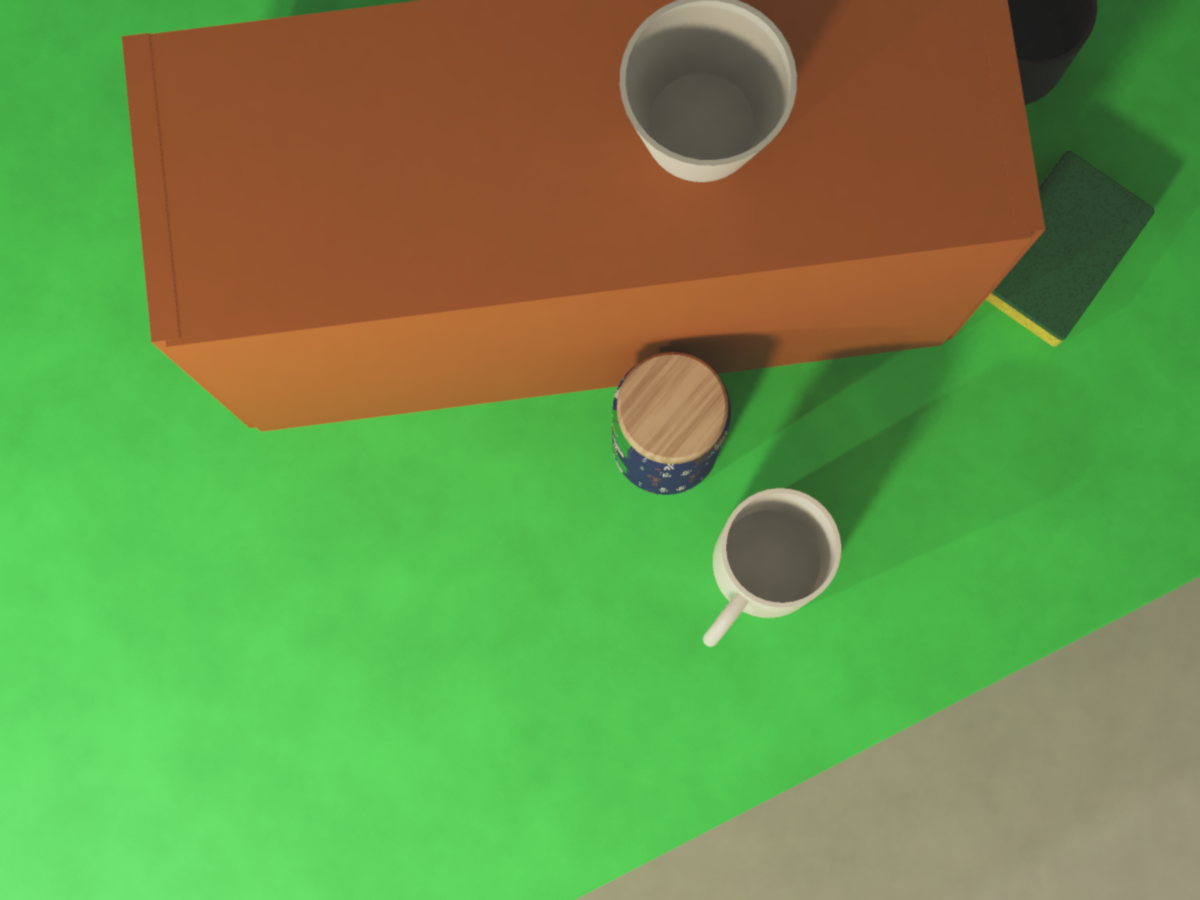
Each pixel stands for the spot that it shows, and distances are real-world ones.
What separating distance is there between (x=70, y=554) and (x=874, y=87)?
2.104 ft

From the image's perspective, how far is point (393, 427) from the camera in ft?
4.537

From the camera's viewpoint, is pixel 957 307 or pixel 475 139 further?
pixel 957 307

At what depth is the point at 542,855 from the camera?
1340 mm

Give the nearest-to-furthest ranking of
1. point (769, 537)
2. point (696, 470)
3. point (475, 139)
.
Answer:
1. point (475, 139)
2. point (696, 470)
3. point (769, 537)

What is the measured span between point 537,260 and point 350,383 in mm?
212

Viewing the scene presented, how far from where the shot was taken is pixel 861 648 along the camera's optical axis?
136.0 cm

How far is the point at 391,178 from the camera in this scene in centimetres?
109.9

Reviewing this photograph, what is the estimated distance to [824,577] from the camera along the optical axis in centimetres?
130.0

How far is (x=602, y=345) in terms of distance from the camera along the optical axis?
123.6cm

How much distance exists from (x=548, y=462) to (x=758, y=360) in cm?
16.1

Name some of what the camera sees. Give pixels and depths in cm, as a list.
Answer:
- cup (707, 86): 110.1 cm
- mug (773, 557): 136.5 cm

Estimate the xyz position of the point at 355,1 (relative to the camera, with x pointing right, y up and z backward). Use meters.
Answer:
(-0.175, 0.321, -1.428)

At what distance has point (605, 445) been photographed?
1.380 meters

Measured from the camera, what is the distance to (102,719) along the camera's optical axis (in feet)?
4.444

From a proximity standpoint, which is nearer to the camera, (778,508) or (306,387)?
(306,387)

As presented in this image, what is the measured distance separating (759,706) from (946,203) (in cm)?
41.2

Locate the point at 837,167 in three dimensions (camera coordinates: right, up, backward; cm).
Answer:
(13.1, 15.6, -109.9)
